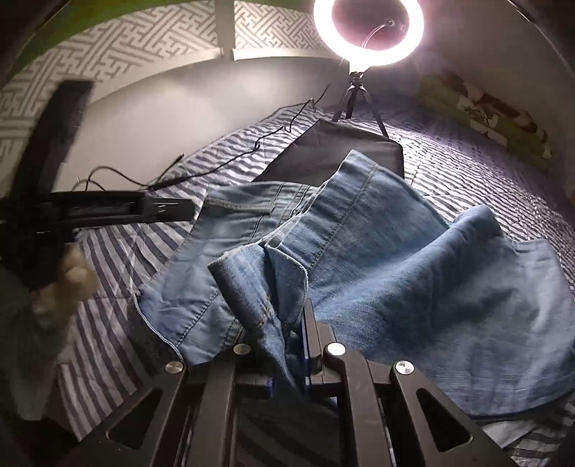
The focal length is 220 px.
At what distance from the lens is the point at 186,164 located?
0.380m

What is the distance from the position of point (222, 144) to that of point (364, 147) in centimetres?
29.9

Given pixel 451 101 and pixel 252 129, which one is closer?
pixel 252 129

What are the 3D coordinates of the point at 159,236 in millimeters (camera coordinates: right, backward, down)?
(-166, -250, -12)

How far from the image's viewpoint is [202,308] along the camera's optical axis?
0.477ft

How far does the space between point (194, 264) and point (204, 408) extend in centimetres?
14.7

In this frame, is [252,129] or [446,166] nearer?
[446,166]

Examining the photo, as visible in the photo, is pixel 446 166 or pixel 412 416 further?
pixel 446 166

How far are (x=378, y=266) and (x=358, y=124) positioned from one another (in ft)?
1.777

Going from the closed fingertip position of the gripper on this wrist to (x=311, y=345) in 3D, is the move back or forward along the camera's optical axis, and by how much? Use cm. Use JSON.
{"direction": "back", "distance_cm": 5.4}

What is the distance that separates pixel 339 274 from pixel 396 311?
4.2 centimetres

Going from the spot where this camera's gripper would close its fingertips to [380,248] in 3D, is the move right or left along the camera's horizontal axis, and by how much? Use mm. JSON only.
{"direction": "right", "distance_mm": 61}

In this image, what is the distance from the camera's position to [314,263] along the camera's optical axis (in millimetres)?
136

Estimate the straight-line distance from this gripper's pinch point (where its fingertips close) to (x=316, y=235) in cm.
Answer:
4.8

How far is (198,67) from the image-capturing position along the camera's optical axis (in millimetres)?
347

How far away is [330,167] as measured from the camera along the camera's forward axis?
26.2 cm

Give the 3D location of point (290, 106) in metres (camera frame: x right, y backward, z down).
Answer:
(0.006, -0.648, -0.471)

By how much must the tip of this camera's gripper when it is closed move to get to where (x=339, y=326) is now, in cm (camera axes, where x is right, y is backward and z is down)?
(2.7, 1.5, 0.8)

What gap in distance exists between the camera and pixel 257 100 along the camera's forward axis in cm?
55.9

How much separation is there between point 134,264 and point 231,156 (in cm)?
26.4

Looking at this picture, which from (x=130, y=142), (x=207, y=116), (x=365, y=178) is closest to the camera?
(x=365, y=178)

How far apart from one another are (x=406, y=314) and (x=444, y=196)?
0.893 feet

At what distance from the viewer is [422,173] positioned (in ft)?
1.091

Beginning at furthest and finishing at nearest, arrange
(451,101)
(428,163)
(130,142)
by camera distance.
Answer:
(451,101)
(428,163)
(130,142)

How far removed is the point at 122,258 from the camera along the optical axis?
0.227 m

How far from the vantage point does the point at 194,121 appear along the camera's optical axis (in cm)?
42.1

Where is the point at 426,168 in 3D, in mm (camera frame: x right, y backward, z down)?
(264, -349, -149)
